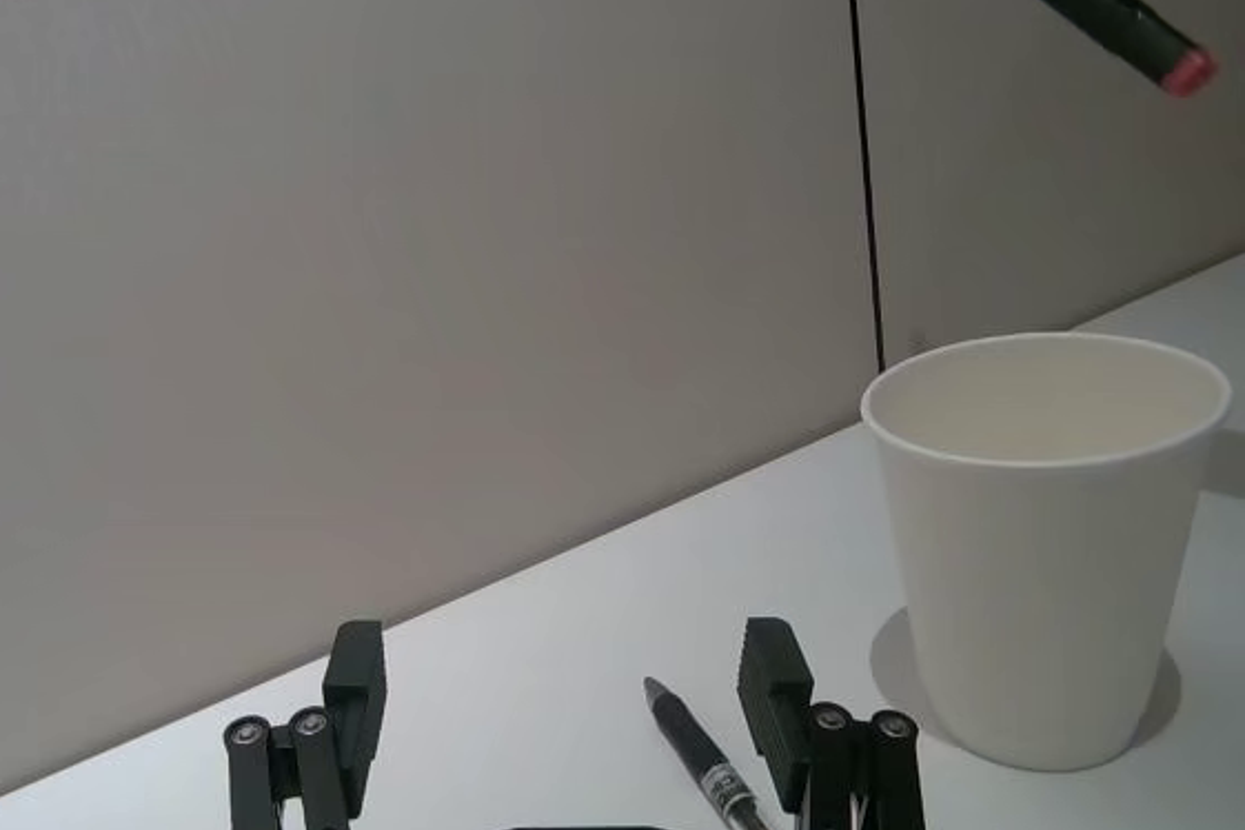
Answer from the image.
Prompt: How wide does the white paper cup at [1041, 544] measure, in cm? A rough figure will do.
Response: 8 cm

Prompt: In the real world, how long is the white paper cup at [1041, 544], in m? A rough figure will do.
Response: 0.13 m

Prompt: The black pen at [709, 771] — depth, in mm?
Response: 281 mm

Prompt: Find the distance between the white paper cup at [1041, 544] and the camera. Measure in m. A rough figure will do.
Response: 0.22 m

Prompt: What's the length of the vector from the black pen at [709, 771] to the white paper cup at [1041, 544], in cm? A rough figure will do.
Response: 12 cm

